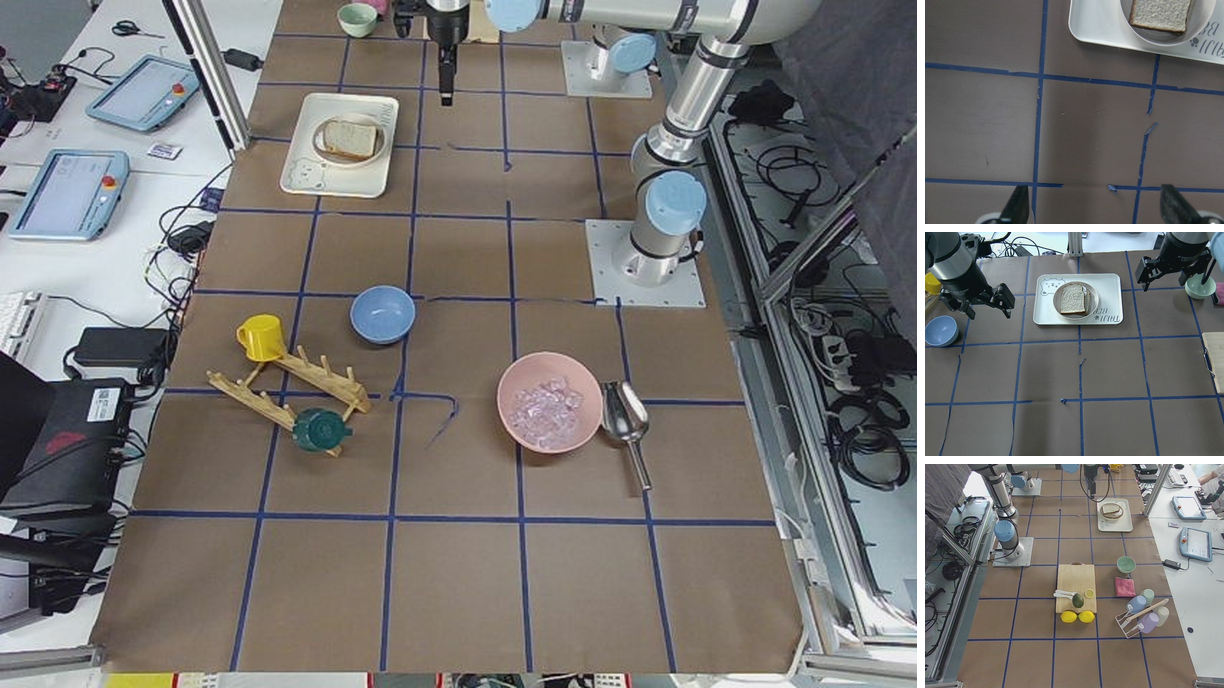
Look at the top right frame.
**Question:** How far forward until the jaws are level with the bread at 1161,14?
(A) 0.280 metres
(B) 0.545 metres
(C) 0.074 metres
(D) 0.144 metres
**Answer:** A

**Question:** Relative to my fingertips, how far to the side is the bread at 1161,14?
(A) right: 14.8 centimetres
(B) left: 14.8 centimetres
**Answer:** A

